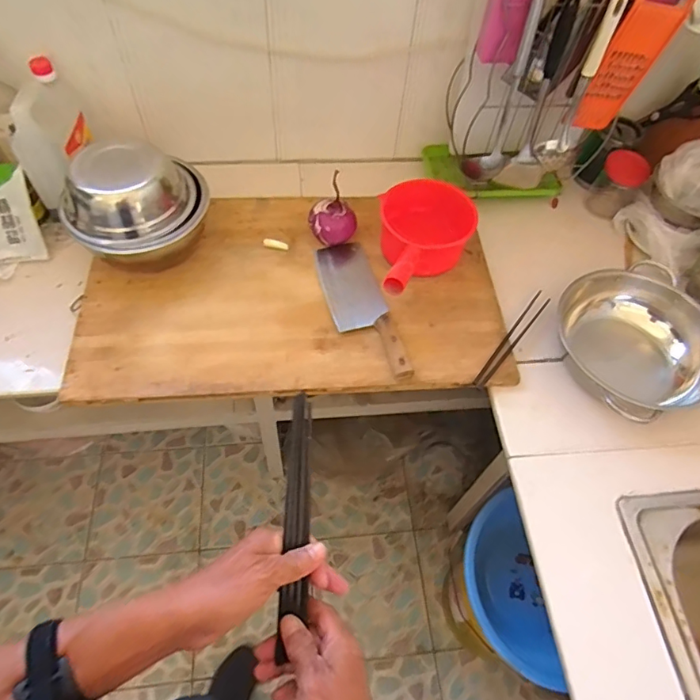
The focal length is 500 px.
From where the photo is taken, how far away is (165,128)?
0.985m

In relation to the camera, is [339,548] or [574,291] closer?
[574,291]

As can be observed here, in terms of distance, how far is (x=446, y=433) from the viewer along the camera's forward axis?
5.019 ft

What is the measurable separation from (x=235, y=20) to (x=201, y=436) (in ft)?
3.606

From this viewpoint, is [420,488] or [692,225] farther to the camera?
[420,488]

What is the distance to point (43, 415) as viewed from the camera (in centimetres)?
109.6

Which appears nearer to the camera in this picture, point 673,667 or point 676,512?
point 673,667

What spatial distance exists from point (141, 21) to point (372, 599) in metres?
1.366

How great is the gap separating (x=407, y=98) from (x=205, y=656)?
1356 millimetres

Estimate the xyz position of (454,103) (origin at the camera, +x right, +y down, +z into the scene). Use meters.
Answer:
(0.196, -0.461, 0.938)

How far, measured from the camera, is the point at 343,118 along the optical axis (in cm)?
101.8

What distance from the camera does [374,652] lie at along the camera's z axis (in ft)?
4.149

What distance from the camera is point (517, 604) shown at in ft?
3.356

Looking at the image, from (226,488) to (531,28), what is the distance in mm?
1298

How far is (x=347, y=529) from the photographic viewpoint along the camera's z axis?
143.2cm

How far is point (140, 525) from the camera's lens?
54.41 inches

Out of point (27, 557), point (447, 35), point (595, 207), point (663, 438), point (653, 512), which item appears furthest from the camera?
point (27, 557)

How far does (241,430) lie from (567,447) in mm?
1020

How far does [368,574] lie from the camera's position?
1.373m

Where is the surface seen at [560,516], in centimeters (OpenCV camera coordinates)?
(29.5, 23.4, 70.3)

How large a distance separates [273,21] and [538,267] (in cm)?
71.7

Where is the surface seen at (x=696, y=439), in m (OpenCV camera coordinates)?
(0.550, 0.141, 0.796)

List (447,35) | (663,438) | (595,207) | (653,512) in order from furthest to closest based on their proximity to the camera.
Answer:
(595,207)
(447,35)
(663,438)
(653,512)
